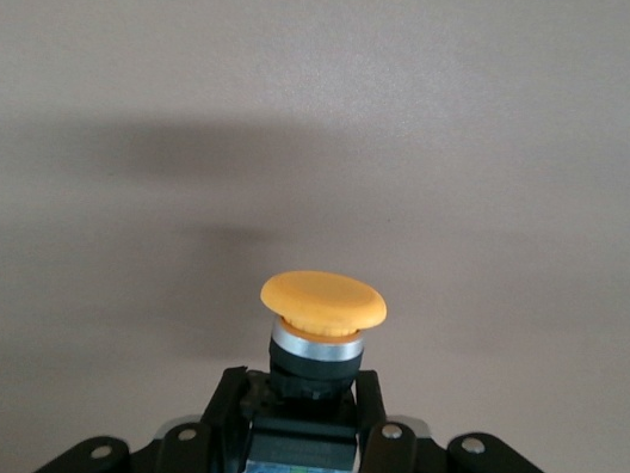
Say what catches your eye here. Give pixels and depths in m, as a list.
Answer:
- round orange-yellow cap (322,302): 0.137 m

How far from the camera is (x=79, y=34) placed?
0.231 meters

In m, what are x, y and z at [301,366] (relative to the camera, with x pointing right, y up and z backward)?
(-0.004, -0.038, -0.136)

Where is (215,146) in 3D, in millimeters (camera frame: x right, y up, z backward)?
(-53, 48, -249)

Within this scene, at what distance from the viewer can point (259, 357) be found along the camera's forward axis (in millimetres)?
281

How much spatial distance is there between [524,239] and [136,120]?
0.228 metres

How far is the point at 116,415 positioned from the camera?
11.23 inches

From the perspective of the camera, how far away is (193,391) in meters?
0.284

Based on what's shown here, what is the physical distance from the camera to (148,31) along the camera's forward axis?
232 mm

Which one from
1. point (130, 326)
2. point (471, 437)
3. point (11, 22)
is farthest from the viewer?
point (130, 326)

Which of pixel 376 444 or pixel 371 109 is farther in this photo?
pixel 371 109

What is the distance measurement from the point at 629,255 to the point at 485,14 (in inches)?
6.65

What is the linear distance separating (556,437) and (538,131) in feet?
0.669

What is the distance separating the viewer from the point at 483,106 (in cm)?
24.9

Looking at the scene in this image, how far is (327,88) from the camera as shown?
243mm

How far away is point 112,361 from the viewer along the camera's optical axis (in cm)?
27.6

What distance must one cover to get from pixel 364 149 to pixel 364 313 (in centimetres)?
13.6

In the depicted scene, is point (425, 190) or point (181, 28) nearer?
point (181, 28)
